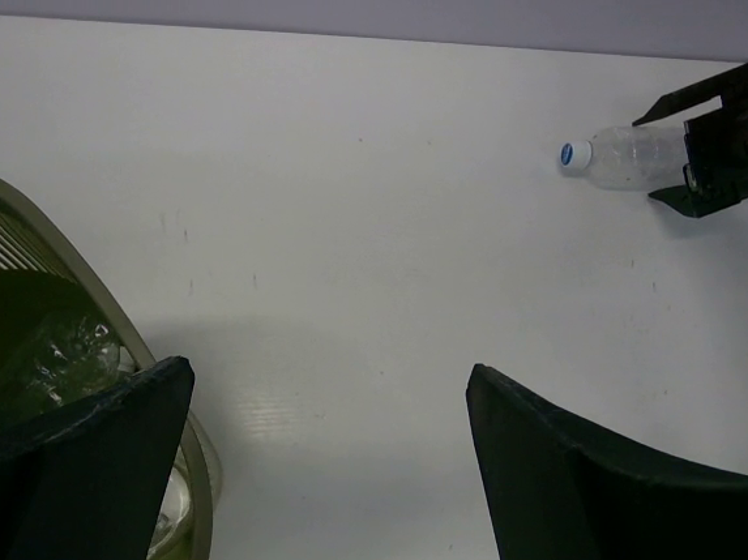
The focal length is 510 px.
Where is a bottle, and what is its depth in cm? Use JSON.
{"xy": [625, 158], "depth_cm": 59.9}
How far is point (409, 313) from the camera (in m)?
0.54
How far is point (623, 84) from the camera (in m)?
0.66
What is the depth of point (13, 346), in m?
0.36
